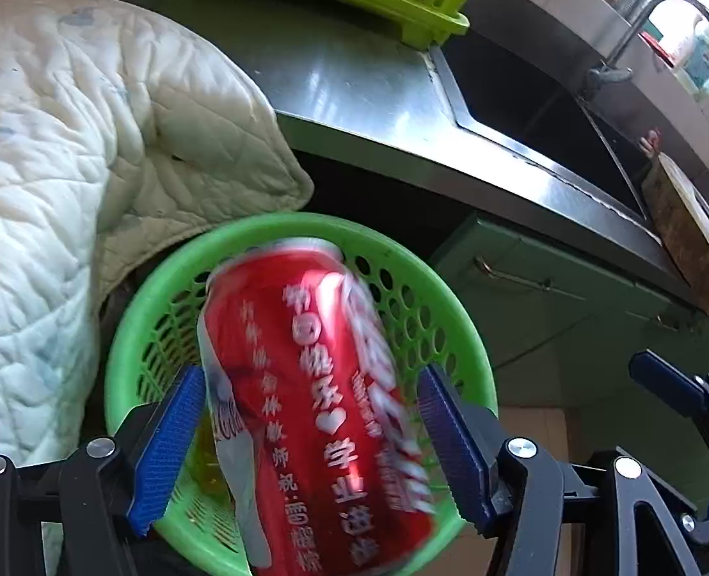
Tell me the distance from the viewpoint to the spot at [445, 169].
a) 229.1 cm b) 31.2 cm c) 60.6 cm d) 117.9 cm
Answer: b
Is the spot at [466, 299] at a shallower depth than the spot at [482, 70]?
a) Yes b) No
Answer: a
Along the viewing direction, how far away is the spot at [274, 470]?
a) 9.8 cm b) 20.1 cm
Answer: a
